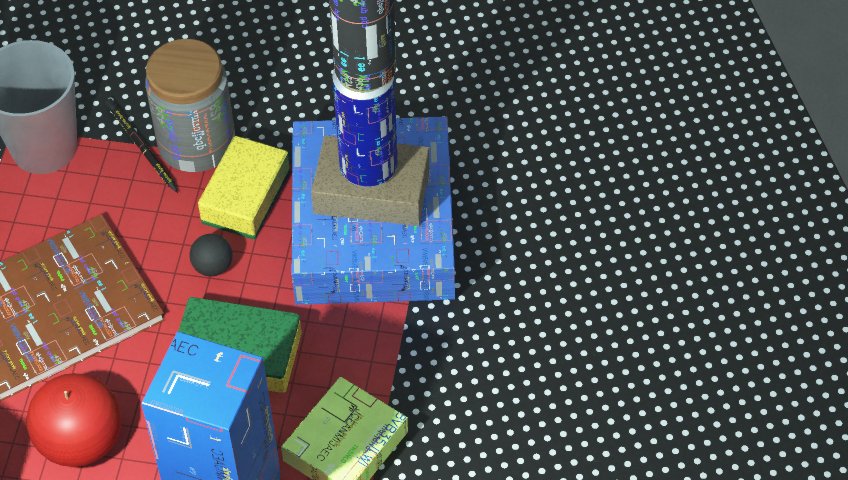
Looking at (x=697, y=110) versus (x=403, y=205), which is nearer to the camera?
(x=403, y=205)

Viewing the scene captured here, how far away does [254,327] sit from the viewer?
1796 mm

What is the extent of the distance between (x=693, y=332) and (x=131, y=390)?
511mm

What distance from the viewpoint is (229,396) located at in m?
1.562

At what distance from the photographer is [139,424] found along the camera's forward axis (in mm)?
1777

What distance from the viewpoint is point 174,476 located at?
1.649 metres

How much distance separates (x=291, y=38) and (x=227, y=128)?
165mm

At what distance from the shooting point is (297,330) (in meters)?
1.803

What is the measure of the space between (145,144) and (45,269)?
0.170 meters

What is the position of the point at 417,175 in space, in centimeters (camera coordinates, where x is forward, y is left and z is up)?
(182.1, 0.6, 5.9)

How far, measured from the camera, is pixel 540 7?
2050mm

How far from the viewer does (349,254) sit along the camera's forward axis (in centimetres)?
181.5

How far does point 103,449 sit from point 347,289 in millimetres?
268

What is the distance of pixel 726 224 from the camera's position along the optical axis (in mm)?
1892

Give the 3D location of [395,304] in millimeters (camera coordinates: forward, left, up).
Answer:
(1846, 26, -59)

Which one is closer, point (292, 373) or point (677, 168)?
point (292, 373)

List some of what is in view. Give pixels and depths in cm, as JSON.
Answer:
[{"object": "can", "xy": [366, 133], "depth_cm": 174.4}, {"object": "jar", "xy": [189, 104], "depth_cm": 185.1}]
